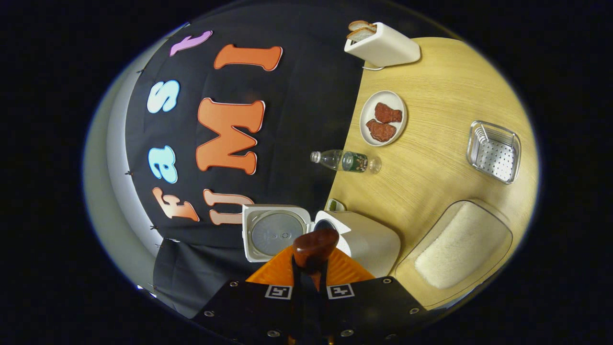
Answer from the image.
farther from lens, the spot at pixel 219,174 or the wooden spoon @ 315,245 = The spot at pixel 219,174.
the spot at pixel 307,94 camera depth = 0.570 m.
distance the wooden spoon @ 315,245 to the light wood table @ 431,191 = 0.335 m.
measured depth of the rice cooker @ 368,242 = 0.268 m.
